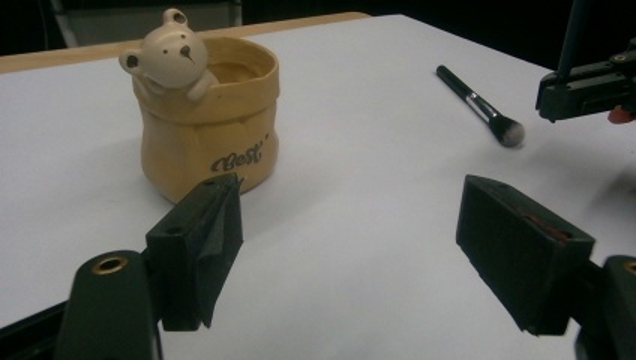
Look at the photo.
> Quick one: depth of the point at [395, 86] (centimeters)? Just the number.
36
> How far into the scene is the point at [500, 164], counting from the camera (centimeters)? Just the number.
27
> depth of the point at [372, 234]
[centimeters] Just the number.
20
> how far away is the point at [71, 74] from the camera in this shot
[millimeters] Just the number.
301
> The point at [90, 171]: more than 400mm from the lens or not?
no
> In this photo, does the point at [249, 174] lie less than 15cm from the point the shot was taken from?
no
